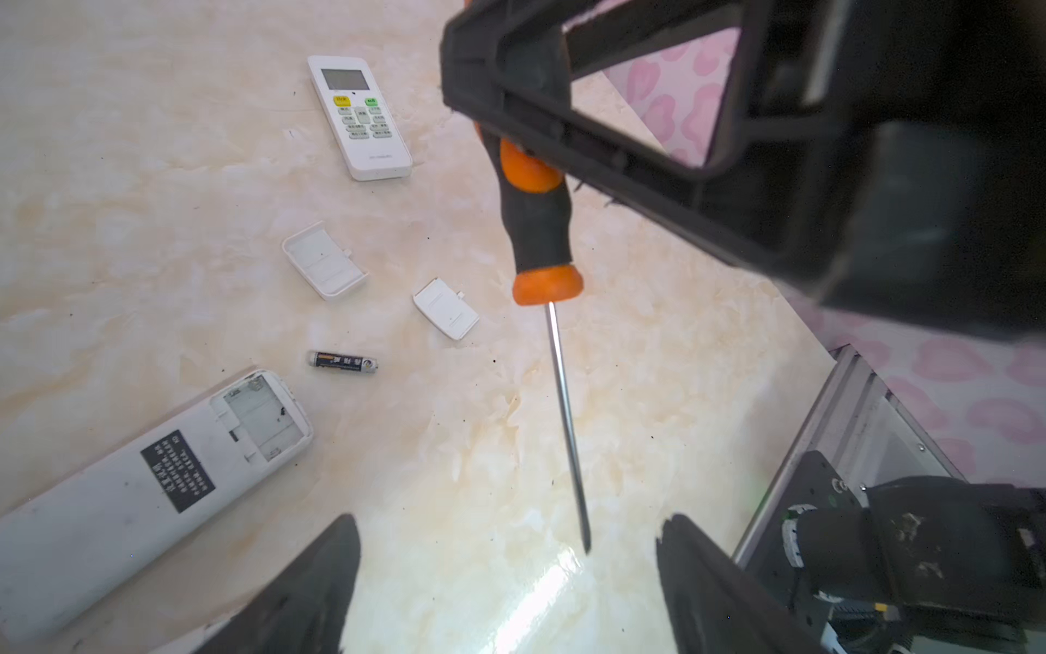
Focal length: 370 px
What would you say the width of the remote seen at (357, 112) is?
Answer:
It measures about 5.6 centimeters.
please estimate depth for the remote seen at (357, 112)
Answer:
Roughly 32.9 centimeters from the viewpoint.
